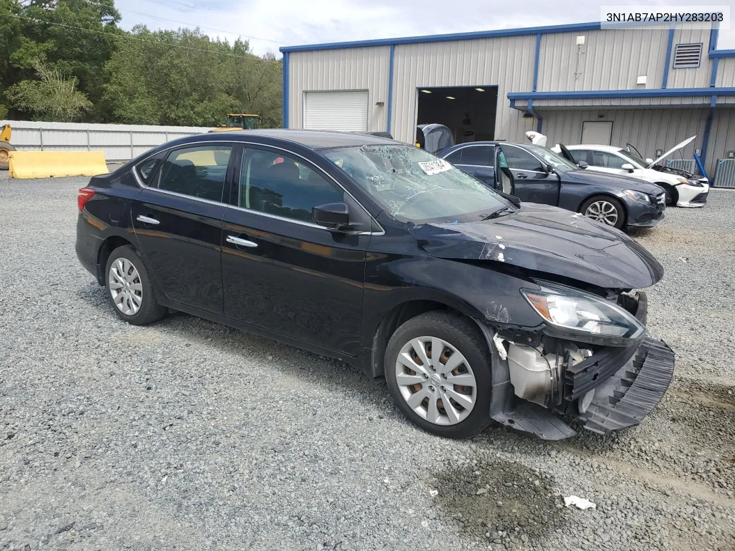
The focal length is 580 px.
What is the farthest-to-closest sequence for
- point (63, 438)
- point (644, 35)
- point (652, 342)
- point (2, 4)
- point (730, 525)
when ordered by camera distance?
point (2, 4), point (644, 35), point (652, 342), point (63, 438), point (730, 525)

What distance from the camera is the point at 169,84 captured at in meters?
53.6

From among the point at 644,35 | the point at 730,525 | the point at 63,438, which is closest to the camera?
the point at 730,525

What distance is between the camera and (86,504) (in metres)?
2.73

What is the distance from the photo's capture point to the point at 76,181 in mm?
18953

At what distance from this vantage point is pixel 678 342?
4.91 meters

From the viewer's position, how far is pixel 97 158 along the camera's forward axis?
71.5 feet

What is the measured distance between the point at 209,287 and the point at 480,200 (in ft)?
6.97

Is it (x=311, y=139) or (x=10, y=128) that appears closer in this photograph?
(x=311, y=139)

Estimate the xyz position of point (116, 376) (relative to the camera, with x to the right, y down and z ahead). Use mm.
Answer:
(-1763, 711, 4059)

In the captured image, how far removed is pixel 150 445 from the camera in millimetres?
3234

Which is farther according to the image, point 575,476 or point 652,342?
point 652,342

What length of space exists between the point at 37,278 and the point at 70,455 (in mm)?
4099

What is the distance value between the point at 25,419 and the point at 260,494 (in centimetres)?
166

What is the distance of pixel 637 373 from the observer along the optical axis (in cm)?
357

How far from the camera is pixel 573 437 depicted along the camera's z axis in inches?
135

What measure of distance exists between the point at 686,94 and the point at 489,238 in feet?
60.4

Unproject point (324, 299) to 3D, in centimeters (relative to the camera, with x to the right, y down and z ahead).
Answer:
(-27, 16, 370)

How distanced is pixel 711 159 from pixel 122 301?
69.0 feet

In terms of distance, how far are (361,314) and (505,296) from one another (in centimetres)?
93

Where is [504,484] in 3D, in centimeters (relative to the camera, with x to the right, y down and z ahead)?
(70, 107, 296)

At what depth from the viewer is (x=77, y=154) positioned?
68.7 ft
